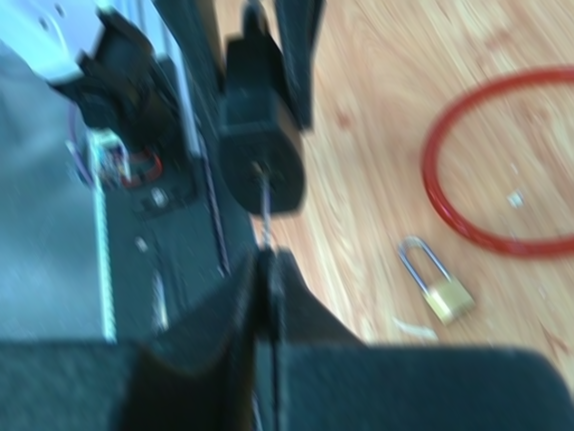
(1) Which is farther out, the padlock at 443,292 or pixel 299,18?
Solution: padlock at 443,292
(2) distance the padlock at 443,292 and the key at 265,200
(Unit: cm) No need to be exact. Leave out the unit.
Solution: 25
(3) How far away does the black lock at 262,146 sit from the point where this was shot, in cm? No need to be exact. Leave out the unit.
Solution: 16
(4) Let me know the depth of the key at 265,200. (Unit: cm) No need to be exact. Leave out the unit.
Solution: 18
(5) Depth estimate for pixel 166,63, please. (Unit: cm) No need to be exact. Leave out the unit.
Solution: 57
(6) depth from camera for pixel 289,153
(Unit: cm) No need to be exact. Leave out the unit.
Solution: 16
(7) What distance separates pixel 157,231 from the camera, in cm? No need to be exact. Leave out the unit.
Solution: 49
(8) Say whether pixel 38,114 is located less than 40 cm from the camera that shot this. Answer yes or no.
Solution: no
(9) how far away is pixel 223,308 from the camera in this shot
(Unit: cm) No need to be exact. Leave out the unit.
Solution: 10
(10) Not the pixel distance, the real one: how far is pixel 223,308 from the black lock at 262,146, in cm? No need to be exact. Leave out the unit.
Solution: 7
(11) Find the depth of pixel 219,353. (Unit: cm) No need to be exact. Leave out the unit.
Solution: 7
